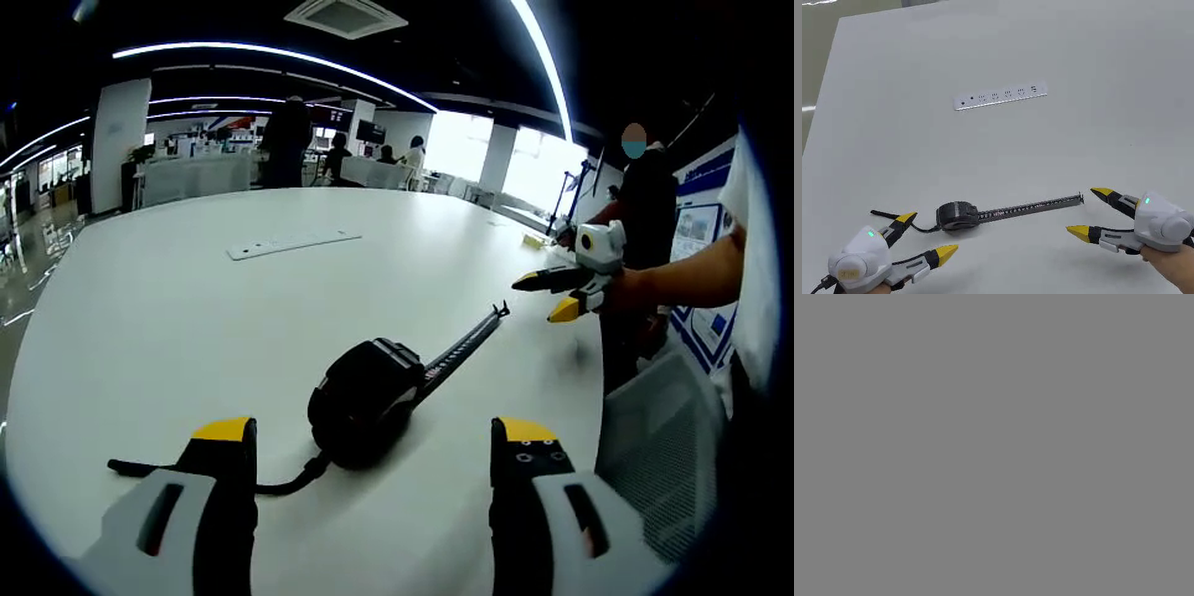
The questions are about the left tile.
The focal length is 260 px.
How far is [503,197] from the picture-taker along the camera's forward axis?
472.6 cm

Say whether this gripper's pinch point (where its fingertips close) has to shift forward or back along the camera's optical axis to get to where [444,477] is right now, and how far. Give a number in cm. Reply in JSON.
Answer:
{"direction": "forward", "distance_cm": 5.3}

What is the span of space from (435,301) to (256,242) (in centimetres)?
34.9

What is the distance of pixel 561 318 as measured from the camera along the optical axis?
0.906ft

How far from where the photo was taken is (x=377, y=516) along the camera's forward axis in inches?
5.31

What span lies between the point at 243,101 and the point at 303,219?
21.864 feet

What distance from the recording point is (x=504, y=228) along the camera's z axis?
3.931 feet

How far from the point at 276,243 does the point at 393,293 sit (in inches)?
9.93

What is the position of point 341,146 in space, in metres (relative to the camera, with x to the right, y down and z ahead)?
(-0.539, -1.904, 2.764)

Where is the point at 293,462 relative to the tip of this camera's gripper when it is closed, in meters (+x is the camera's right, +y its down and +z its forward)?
(-0.071, 0.058, 0.041)

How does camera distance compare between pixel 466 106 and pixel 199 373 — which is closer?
pixel 199 373

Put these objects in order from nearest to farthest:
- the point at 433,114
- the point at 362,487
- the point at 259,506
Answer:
the point at 259,506 → the point at 362,487 → the point at 433,114

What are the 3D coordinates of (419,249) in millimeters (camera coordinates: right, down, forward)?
(77, -125, 597)

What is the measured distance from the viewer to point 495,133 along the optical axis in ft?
14.848

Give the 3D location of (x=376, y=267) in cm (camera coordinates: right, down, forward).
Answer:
(-1.6, -6.2, 45.8)

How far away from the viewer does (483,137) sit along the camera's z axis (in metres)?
4.725

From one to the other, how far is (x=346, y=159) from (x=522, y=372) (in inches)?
72.18

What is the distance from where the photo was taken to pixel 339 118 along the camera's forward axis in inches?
116.10

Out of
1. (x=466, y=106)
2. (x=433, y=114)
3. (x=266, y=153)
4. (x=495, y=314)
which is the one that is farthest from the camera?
(x=433, y=114)

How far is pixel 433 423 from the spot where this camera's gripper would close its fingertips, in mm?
116

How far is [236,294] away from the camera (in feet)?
1.002

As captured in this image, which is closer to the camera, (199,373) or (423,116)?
(199,373)

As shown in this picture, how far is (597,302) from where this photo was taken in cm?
28.5

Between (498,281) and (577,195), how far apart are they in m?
1.796

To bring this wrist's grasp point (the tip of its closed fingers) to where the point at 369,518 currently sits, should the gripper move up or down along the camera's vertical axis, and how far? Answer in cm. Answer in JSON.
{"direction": "down", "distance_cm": 8.8}

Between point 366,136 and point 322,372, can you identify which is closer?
point 322,372

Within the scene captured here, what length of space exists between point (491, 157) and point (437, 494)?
20.041ft
